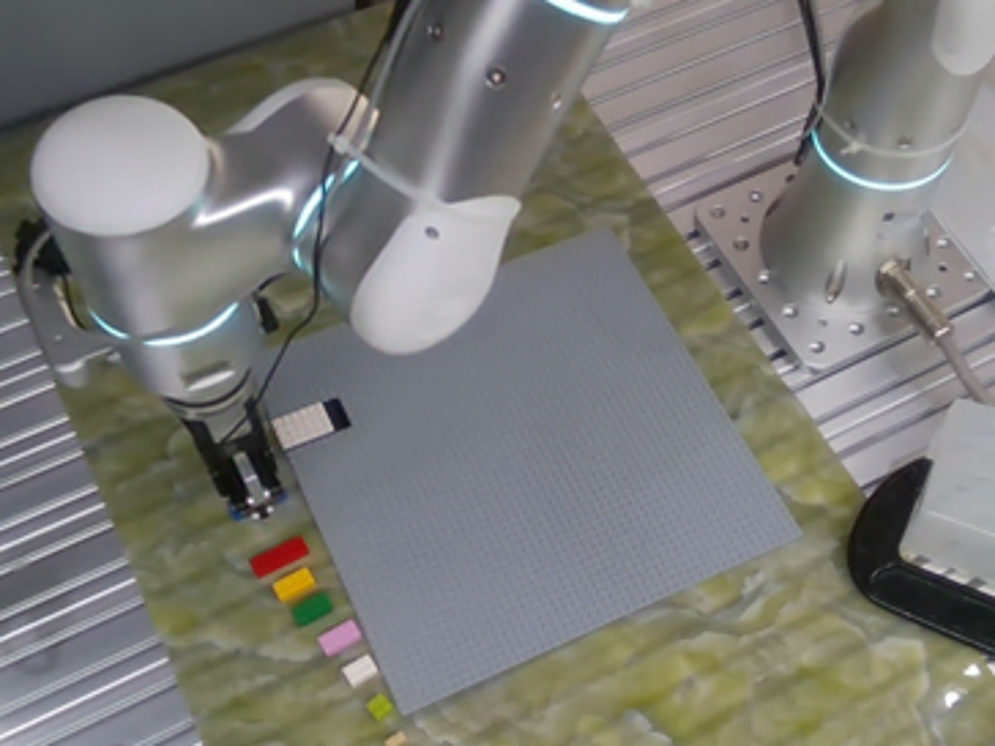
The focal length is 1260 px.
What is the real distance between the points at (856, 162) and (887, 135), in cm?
4.3
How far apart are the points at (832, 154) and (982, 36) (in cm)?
17.4
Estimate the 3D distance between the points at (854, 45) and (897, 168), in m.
0.113
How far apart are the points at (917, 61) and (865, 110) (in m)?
0.068
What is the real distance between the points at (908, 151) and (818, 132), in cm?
8.5
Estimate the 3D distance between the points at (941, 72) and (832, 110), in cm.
11.0
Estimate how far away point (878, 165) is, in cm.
105.8
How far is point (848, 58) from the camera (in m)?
1.009
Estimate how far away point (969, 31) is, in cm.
91.4
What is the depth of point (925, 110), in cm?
100.0
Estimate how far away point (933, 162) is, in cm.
106.7
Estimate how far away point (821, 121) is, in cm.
107.6
